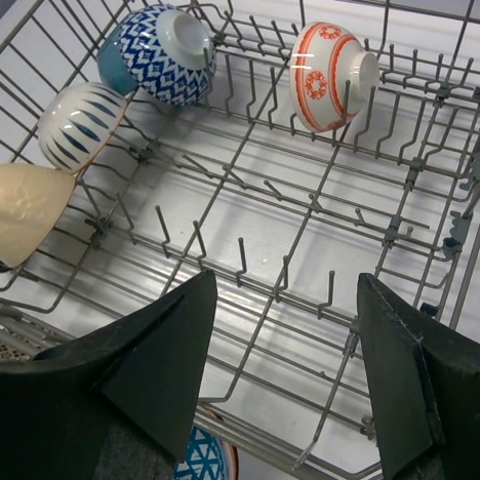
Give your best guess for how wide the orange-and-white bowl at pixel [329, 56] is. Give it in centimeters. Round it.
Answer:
That'd be about 9 cm.
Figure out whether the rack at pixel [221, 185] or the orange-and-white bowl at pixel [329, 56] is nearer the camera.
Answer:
Looks like the orange-and-white bowl.
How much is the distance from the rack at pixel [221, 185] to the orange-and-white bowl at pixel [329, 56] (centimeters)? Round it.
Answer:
18 cm
